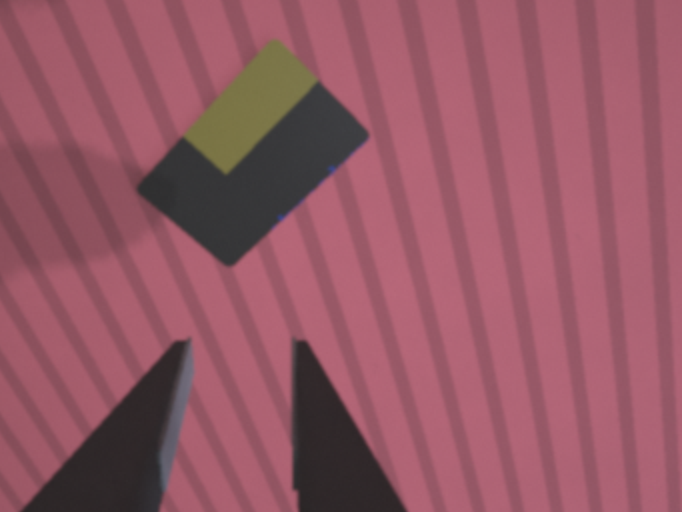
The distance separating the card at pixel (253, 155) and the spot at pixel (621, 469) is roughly 25 cm.
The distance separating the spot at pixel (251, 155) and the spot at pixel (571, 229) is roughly 14 cm.
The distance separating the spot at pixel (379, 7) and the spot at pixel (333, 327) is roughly 14 cm.
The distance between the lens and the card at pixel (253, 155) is 22 cm.
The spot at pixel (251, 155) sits 22 cm from the camera.
